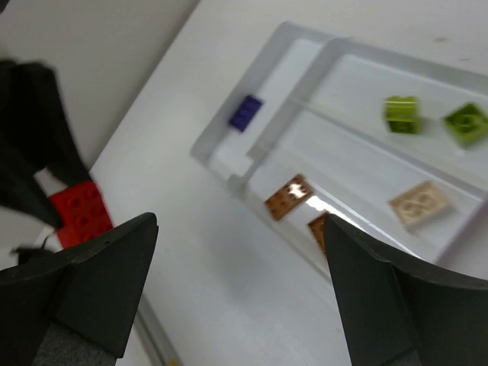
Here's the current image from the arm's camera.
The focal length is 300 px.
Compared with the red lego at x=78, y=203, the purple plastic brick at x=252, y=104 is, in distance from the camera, farther.
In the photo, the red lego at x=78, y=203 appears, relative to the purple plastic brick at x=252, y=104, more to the left.
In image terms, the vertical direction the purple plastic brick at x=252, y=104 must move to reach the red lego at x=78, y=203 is down.
